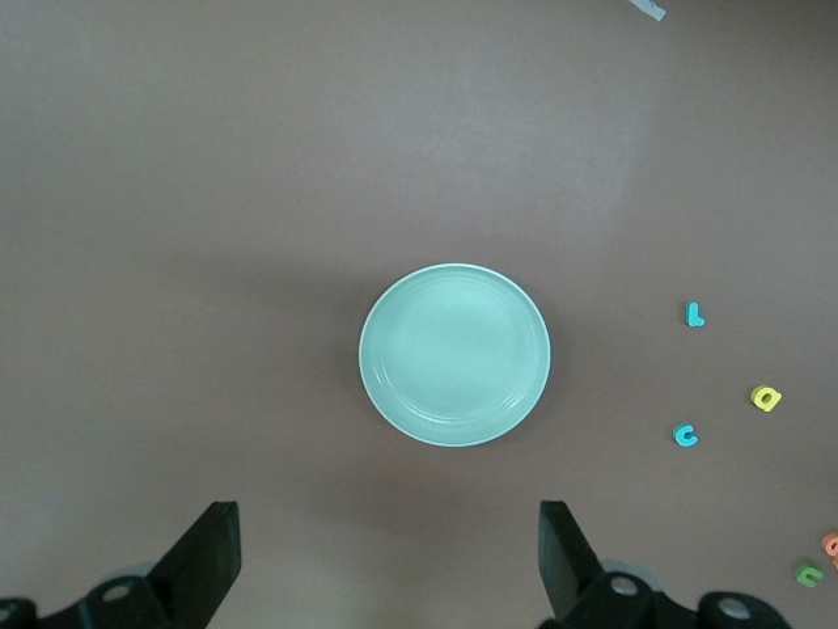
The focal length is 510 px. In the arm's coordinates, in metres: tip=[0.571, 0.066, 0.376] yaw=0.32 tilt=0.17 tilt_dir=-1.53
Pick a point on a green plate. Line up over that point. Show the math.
Green plate: pixel (455, 341)
Spot straight below the gripper: (430, 289)
Gap right in the picture: about 0.026 m
Gap up in the picture: about -0.057 m
Picture right, in the arm's axes = (cos(yaw), sin(yaw)) = (cos(0.32), sin(0.32)) = (0.949, 0.315)
Picture up, in the arm's axes = (-sin(yaw), cos(yaw)) = (-0.315, 0.949)
Move = gap right * picture right + gap up * picture up = 0.026 * (0.949, 0.315) + (-0.057) * (-0.315, 0.949) = (0.043, -0.046) m
Goal = tip + move = (0.571, 0.066) + (0.043, -0.046) = (0.614, 0.020) m
Length of the move = sqrt(0.043^2 + (-0.046)^2) = 0.063 m
Already lined up (within 0.02 m)? 0.063 >= 0.02, so no
